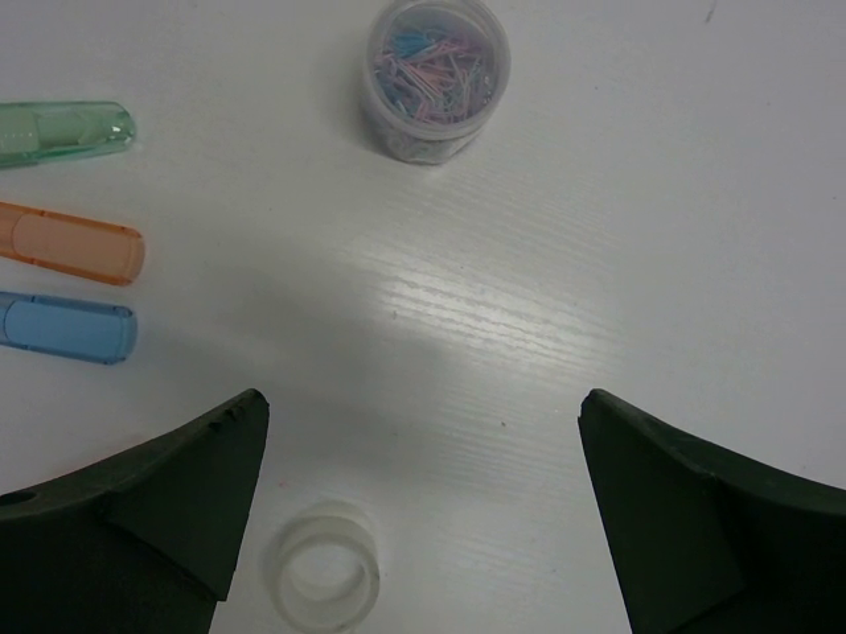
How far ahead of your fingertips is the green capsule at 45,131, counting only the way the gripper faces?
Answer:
12.9 cm
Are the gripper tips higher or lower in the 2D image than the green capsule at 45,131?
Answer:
lower
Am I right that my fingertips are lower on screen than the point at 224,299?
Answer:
yes
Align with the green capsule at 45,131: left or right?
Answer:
left
